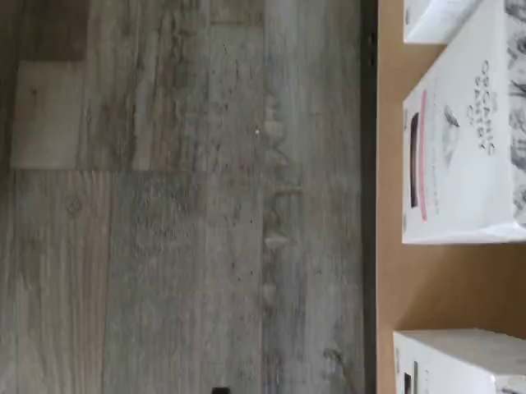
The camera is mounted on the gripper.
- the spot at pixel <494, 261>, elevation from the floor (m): 0.075
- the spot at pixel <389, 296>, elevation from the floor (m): 0.070
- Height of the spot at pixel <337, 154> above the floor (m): 0.000
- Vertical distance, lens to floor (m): 0.469
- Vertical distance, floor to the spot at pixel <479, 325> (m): 0.073
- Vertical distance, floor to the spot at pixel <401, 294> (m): 0.071
